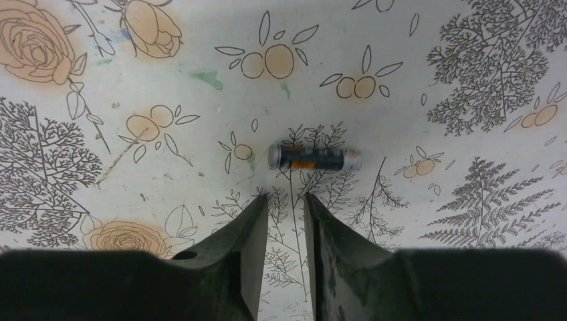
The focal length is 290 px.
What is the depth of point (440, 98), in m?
0.125
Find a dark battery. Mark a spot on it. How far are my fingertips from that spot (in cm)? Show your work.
Where the fingertips would meet: pixel (284, 199), depth: about 14.9 cm
Dark battery: pixel (286, 156), depth: about 12.9 cm
Forward = object depth - fingertip depth = 12.9 - 14.9 = -2.0 cm
Right of the fingertips: about 0.1 cm
Down from the fingertips: about -2.1 cm
Straight-line distance = sqrt(forward^2 + right^2 + down^2) = sqrt((-2.0)^2 + 0.1^2 + (-2.1)^2) = 2.9 cm
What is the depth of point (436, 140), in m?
0.140
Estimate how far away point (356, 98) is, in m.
0.120
